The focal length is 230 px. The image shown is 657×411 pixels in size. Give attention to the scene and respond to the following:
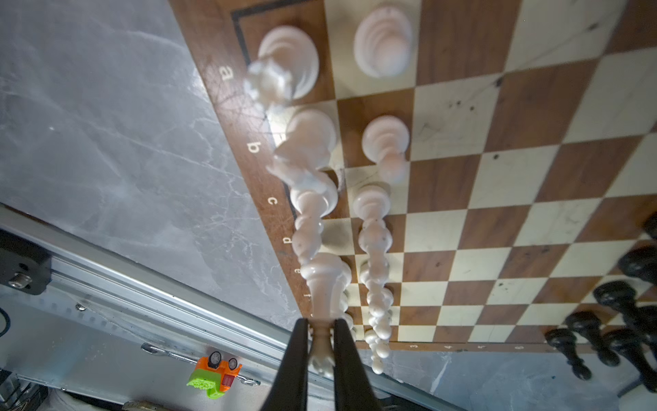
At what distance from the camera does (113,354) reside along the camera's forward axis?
310 millimetres

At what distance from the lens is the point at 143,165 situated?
12.2cm

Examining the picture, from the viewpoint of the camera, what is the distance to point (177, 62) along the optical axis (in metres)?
0.091

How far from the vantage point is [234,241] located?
152mm

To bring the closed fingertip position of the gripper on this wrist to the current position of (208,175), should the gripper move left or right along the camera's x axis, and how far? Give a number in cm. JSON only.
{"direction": "left", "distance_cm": 5.8}

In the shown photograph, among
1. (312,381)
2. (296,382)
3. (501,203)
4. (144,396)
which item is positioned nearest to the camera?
(296,382)

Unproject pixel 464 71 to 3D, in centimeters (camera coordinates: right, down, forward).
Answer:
(4.4, -3.7, 7.0)

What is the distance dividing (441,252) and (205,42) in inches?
5.09

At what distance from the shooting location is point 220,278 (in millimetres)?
179

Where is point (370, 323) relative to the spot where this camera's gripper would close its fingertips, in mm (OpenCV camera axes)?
(35, 29, 63)

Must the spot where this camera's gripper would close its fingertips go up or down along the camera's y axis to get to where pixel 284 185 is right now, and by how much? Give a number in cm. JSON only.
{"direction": "up", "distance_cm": 5.6}

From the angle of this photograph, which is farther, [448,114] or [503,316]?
[503,316]

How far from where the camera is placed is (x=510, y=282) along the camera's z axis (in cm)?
12.8

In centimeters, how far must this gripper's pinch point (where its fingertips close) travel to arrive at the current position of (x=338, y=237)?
4.1

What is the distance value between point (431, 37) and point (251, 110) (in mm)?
61

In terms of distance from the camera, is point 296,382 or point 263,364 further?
point 263,364

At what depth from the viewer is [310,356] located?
0.085 metres

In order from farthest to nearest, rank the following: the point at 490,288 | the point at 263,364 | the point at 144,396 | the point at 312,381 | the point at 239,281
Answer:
1. the point at 144,396
2. the point at 312,381
3. the point at 263,364
4. the point at 239,281
5. the point at 490,288

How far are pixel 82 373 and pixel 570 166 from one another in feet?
2.110

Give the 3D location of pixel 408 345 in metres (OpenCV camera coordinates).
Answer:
(0.070, 0.110, 0.185)

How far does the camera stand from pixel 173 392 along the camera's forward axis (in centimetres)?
40.7

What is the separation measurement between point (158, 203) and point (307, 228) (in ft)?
0.358

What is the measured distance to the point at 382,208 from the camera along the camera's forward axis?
0.094 metres

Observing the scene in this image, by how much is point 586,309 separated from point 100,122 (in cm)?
28.1

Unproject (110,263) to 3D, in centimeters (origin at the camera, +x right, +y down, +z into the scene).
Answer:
(-17.5, 5.0, 19.2)

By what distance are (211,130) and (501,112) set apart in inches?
4.51

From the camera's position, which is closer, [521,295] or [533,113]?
[533,113]
